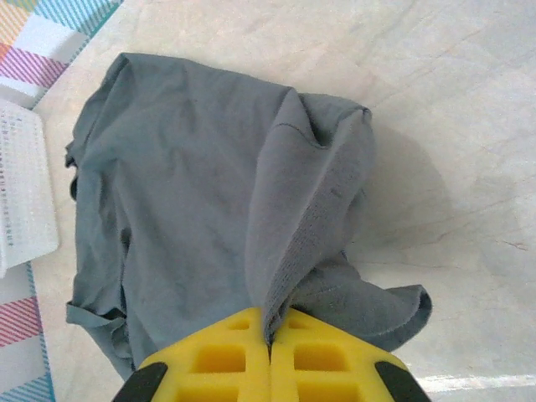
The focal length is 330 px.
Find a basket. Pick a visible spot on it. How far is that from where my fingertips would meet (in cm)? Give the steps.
Where the fingertips would meet: pixel (269, 326), depth ≈ 9.3 cm
Basket: pixel (28, 230), depth ≈ 57.5 cm
Forward = object depth − fingertip depth = 57.5 − 9.3 = 48.2 cm
Right of the fingertips ≈ -41.6 cm
Down from the fingertips ≈ 1.5 cm
Distance = √(forward² + right² + down²) = √(48.2² + (-41.6)² + 1.5²) = 63.7 cm
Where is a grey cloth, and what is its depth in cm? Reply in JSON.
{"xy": [219, 188], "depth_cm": 37.6}
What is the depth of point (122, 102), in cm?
47.6
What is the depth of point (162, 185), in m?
0.43
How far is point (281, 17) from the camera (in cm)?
34.5
